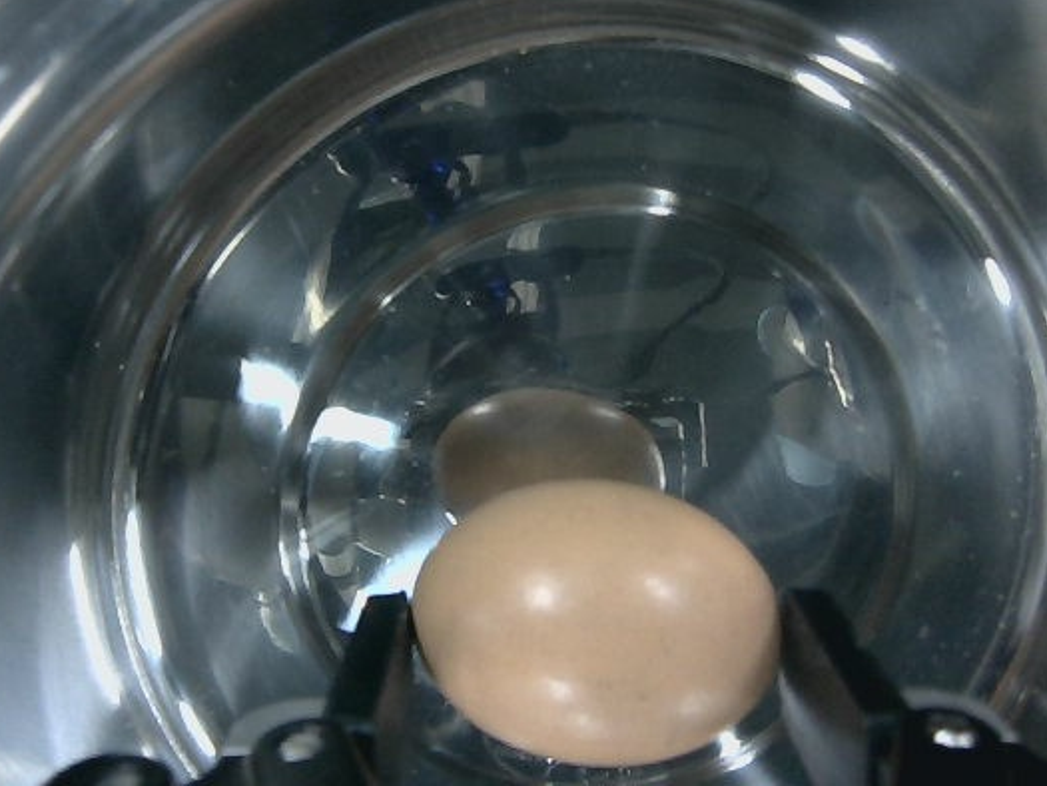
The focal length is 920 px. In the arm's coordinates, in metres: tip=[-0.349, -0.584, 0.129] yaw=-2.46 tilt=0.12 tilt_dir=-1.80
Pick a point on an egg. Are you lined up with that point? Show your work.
Egg: at (599, 621)
Going straight down, the gripper lands at: (593, 642)
Offset right in the image ≈ -0.002 m
Offset up in the image ≈ 0.012 m
Image right, in the arm's axes = (cos(yaw), sin(yaw)) = (cos(-2.46), sin(-2.46)) = (-0.777, -0.630)
Image up, in the arm's axes = (-sin(yaw), cos(yaw)) = (0.630, -0.777)
Move = offset right × image right + offset up × image up = -0.002 × (-0.777, -0.630) + 0.012 × (0.630, -0.777) = (0.009, -0.008) m
Goal = tip + move = (-0.349, -0.584) + (0.009, -0.008) = (-0.340, -0.592) m
Length of the move = √(0.009² + (-0.008)²) = 0.012 m
Lined up (within 0.02 m)? 0.012 < 0.02, so yes
